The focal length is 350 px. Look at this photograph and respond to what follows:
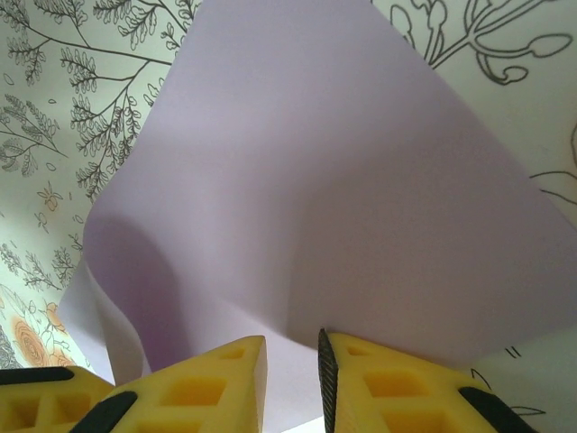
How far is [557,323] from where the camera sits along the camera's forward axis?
0.064 metres

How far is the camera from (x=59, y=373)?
0.114 m

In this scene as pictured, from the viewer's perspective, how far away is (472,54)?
0.059 meters

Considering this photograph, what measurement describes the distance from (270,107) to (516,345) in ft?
0.235

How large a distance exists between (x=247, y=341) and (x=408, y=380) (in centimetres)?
3.7

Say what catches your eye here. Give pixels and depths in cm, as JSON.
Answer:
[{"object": "paper", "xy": [343, 181], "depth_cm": 7.8}]

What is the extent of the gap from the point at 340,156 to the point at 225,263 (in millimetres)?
49

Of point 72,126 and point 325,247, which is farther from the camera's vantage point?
point 72,126

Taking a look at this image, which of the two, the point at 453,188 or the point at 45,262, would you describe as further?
the point at 45,262

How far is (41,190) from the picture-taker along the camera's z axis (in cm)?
15.0

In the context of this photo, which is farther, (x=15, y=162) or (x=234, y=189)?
(x=15, y=162)

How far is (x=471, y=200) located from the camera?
66 mm

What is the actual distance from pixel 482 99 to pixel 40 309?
0.737 feet

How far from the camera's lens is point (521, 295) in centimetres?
6.6

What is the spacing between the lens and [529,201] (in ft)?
0.199

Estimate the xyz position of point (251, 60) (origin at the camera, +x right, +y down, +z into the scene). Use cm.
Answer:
(-0.9, -3.6, 8.0)

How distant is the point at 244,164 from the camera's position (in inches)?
3.54

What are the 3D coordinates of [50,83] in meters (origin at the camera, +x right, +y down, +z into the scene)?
(-0.086, -0.047, 0.124)
